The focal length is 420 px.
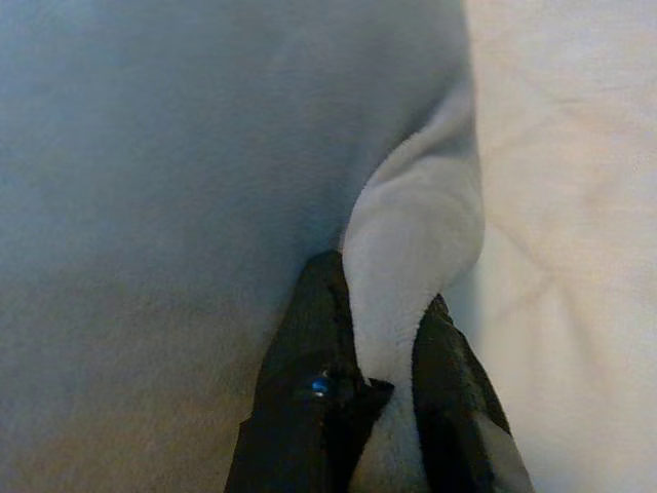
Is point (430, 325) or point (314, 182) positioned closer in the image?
point (430, 325)

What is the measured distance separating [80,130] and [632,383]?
0.623 feet

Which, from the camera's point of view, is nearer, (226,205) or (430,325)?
(430,325)

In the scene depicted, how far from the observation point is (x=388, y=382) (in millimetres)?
62

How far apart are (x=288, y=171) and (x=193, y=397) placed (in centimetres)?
5.0

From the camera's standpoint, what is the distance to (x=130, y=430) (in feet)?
0.232

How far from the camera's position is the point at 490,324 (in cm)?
17.5

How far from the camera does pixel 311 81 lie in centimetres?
9.9

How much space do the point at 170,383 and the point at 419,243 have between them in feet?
0.169

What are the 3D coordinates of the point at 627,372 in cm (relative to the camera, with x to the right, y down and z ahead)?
(11.1, 4.8, 15.3)

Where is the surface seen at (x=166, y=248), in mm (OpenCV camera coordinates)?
(-32, 1, 81)

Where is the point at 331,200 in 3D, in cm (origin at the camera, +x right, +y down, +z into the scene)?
(0.1, -1.0, 9.5)

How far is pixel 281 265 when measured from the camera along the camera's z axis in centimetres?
8.6

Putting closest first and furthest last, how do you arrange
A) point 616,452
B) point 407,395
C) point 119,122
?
point 407,395
point 119,122
point 616,452

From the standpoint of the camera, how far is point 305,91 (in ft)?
0.322

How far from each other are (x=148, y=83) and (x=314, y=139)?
0.126 ft

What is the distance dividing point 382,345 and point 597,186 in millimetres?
194

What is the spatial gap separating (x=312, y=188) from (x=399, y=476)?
6.0 centimetres

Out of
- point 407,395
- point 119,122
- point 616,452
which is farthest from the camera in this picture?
point 616,452

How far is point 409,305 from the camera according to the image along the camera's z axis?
66 mm

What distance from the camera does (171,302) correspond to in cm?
7.8

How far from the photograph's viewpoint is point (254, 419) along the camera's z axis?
0.194 feet
